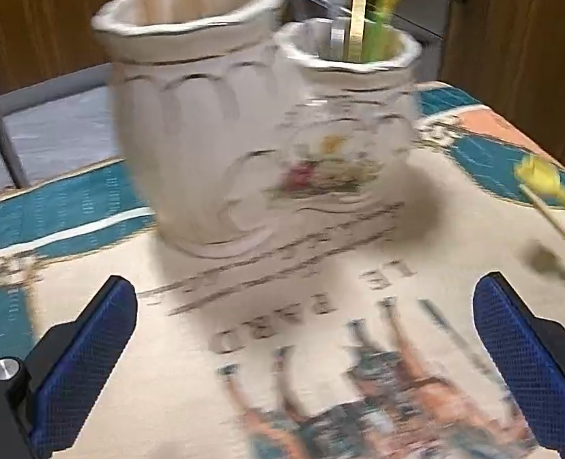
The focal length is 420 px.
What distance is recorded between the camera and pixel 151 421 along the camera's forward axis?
0.166 metres

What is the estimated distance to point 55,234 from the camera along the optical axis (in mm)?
241

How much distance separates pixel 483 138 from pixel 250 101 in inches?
8.74

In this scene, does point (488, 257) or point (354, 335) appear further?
point (488, 257)

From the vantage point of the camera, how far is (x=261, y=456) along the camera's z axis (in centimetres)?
15.6

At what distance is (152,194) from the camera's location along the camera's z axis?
0.647 ft

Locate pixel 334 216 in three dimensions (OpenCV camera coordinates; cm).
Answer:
(3.1, -0.8, 25.4)

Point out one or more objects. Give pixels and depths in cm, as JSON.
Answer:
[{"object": "white ceramic two-cup utensil holder", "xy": [239, 121], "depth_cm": 16.9}, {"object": "printed cloth", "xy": [307, 400], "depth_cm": 17.4}]

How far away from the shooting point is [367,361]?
186mm

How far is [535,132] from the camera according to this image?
55.7 cm

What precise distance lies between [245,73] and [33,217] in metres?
0.187

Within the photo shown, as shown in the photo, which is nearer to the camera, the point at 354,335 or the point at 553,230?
the point at 354,335

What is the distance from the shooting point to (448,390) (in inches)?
6.75

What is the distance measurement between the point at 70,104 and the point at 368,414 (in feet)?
5.187

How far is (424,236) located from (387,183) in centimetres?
3.9

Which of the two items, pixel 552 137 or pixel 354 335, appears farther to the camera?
pixel 552 137

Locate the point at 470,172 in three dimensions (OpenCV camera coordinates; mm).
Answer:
(134, -38, 277)

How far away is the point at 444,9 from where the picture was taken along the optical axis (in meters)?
0.631
